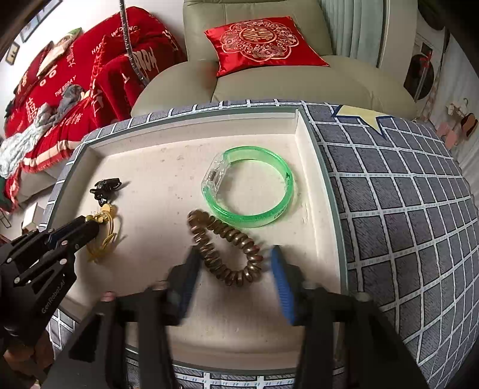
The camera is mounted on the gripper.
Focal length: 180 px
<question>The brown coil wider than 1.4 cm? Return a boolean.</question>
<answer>true</answer>
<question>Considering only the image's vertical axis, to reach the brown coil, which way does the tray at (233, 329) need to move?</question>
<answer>up</answer>
